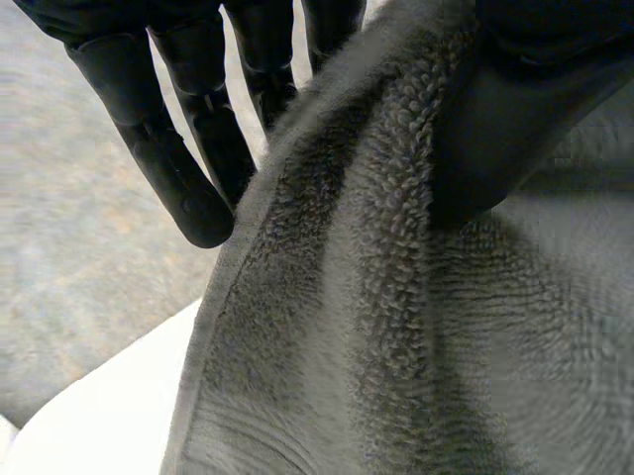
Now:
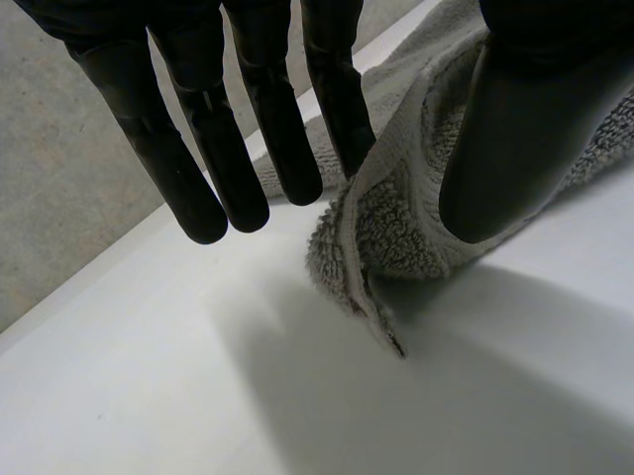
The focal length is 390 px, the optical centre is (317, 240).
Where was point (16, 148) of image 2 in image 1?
[94, 213]
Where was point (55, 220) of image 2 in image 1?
[120, 287]
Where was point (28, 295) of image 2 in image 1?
[80, 363]
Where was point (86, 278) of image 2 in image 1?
[146, 360]
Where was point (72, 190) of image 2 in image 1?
[142, 257]
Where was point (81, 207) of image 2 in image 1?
[148, 275]
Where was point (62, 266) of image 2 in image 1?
[119, 335]
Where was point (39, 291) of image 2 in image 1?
[92, 360]
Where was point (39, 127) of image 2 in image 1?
[120, 192]
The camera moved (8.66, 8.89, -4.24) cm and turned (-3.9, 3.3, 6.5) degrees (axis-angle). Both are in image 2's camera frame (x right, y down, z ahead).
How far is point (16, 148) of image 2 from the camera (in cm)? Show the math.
Same point in image 1: (94, 213)
Lens distortion: small
Corrected for the turn = (94, 213) rotated by (3.9, -3.3, -6.5) degrees = (59, 213)
Disparity in y = 213 − 148 = 65 px
Pixels from centre = 213 − 240 = -27 px
Depth = (focal length × move down − pixels from centre × move ahead) ÷ disparity = (390 × 8.89 − (-27) × (-4.24)) ÷ 65 = (3467.1 − 114.48) ÷ 65 = 3352.62 ÷ 65 = 51.6 cm
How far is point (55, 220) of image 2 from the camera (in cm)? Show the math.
Same point in image 1: (120, 287)
Lens distortion: small
Corrected for the turn = (120, 287) rotated by (3.9, -3.3, -6.5) degrees = (98, 285)
Disparity in y = 285 − 220 = 65 px
Pixels from centre = 285 − 240 = 45 px
Depth = (focal length × move down − pixels from centre × move ahead) ÷ disparity = (390 × 8.89 − 45 × (-4.24)) ÷ 65 = (3467.1 − (-190.8)) ÷ 65 = 3657.9 ÷ 65 = 56.3 cm
